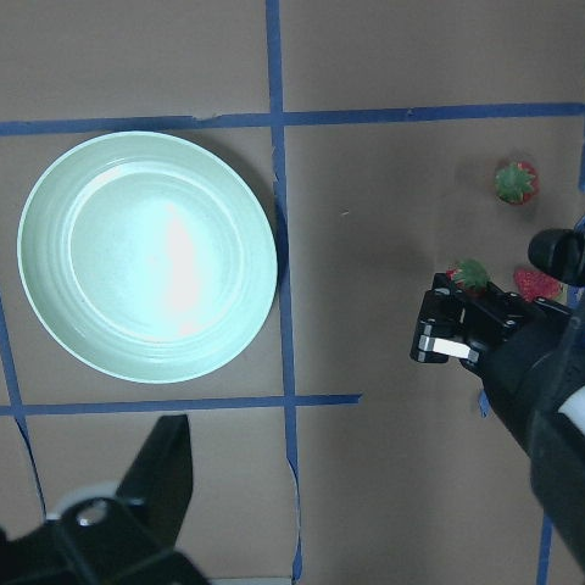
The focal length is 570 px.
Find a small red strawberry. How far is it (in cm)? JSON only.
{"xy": [533, 283], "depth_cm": 45.2}
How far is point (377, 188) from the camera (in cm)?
44.8
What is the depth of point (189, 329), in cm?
47.2
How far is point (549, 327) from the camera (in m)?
0.30
